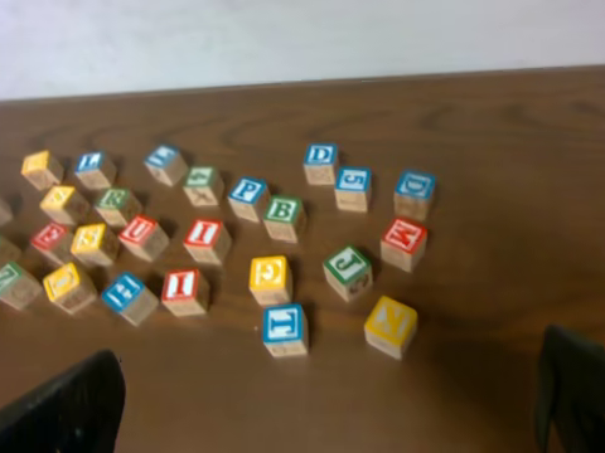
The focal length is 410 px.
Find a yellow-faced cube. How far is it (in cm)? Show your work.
Pixel: (390, 327)
Endpoints: (369, 316), (413, 338)
Span in the image = √((413 - 369)² + (338 - 316)²) = 49 px
Physical span ≈ 3.6 cm
Depth = focal length · physical span / span in the image = 410 · 3.6 / 49 = 30.1 cm
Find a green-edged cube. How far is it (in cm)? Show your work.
Pixel: (348, 266)
Endpoints: (331, 255), (366, 290)
Span in the image = √((366 - 331)² + (290 - 255)²) = 49 px
Physical span ≈ 4.2 cm
Depth = focal length · physical span / span in the image = 410 · 4.2 / 49 = 35.1 cm
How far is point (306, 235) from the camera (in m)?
0.398
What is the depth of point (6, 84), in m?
0.627
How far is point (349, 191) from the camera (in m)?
0.383
